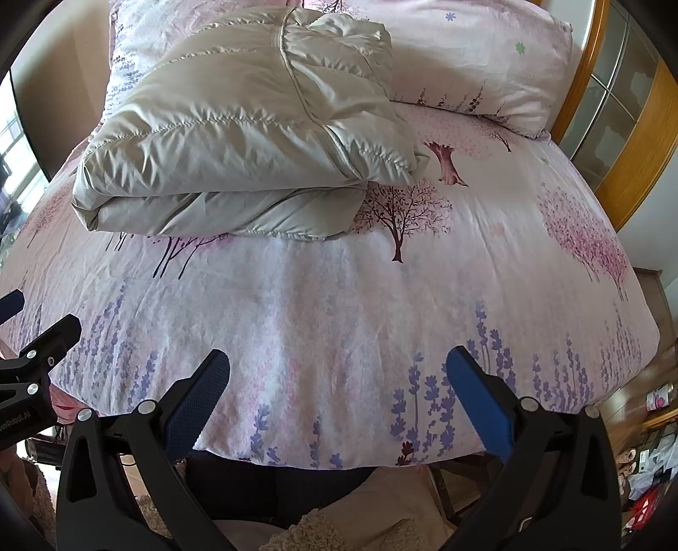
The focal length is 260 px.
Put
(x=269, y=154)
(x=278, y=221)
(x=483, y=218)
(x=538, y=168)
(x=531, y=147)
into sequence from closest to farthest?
(x=269, y=154)
(x=278, y=221)
(x=483, y=218)
(x=538, y=168)
(x=531, y=147)

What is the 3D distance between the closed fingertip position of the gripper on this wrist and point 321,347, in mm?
23

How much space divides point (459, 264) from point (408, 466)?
146mm

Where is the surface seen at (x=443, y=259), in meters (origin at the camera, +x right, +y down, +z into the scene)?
(0.081, -0.014, 0.188)

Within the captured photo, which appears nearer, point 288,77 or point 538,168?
point 288,77

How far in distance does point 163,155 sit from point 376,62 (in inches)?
6.82

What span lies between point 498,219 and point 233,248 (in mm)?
243

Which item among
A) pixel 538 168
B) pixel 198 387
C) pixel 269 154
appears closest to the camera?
pixel 198 387

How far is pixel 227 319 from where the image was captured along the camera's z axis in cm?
15.5

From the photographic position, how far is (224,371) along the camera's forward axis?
0.338 ft

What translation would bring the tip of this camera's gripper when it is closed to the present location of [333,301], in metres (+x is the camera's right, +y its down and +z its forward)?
(-0.004, -0.022, 0.037)

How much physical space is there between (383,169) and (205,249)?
0.146m

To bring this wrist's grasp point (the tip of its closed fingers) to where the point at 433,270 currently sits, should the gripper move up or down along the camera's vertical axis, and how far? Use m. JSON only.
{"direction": "up", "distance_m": 0.042}

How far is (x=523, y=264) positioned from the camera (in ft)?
0.622

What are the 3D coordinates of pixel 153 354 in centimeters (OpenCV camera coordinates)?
(-12.8, 5.3, 14.3)

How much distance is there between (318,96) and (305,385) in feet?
0.570

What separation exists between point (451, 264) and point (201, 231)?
7.62 inches

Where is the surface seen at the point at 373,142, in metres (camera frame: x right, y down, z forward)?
(0.020, -0.076, 0.132)

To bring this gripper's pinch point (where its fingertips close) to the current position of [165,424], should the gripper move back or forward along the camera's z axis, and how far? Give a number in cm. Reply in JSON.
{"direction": "back", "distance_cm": 7.4}

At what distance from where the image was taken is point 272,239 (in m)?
0.190

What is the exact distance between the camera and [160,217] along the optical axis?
15.8 centimetres

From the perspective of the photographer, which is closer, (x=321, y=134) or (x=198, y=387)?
(x=198, y=387)

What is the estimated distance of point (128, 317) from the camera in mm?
154

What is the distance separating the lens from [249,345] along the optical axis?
14.8 cm

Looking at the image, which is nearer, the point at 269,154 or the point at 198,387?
the point at 198,387

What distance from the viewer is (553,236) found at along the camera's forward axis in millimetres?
215

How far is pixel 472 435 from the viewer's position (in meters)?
0.120
